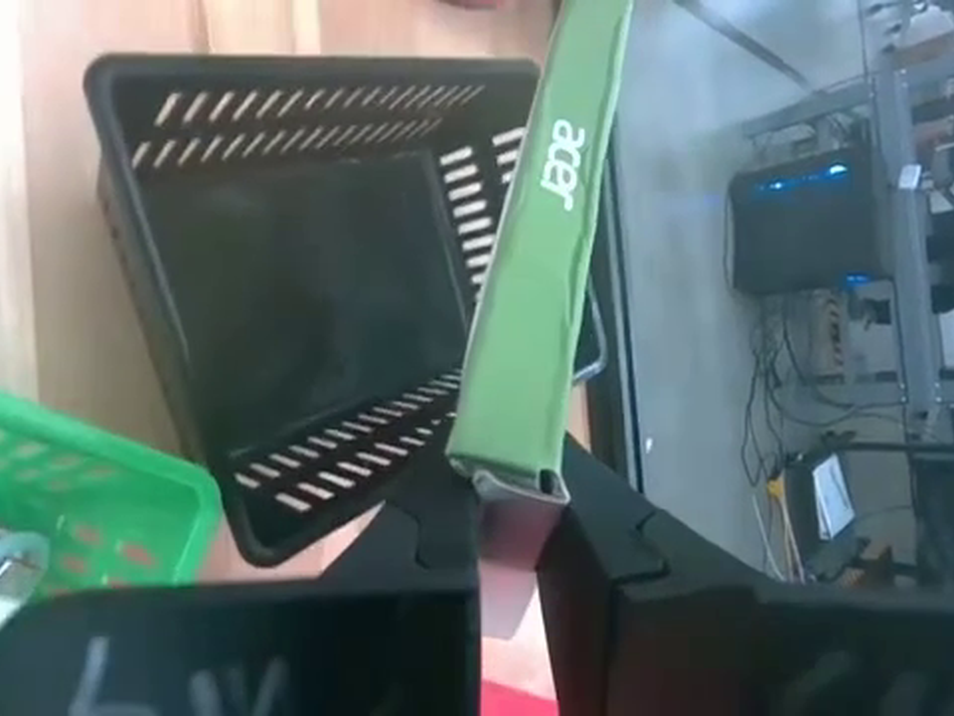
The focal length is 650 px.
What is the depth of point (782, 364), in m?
2.852
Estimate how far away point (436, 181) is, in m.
0.251
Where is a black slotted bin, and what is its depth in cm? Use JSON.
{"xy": [307, 172], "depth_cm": 21.5}
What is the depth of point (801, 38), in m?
2.980
